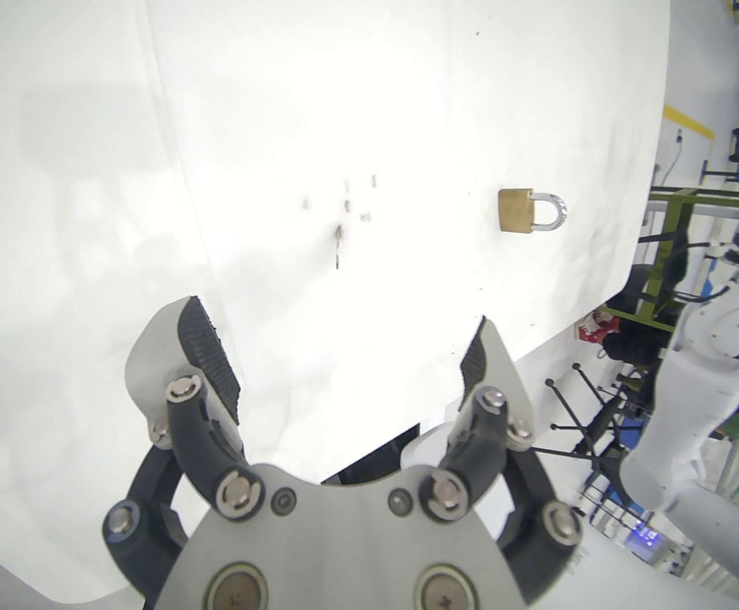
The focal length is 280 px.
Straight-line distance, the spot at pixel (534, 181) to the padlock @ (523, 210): seven centimetres.
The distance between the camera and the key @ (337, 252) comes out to twenty-one centimetres.
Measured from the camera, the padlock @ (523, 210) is twenty-seven centimetres away.
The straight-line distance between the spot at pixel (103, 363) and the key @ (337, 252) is sixteen centimetres.
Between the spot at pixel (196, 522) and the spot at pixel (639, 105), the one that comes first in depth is the spot at pixel (196, 522).
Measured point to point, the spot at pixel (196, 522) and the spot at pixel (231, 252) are twenty-three centimetres apart.
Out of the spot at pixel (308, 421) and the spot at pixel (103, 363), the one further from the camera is the spot at pixel (308, 421).
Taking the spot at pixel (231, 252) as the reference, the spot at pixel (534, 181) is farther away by thirteen centimetres.
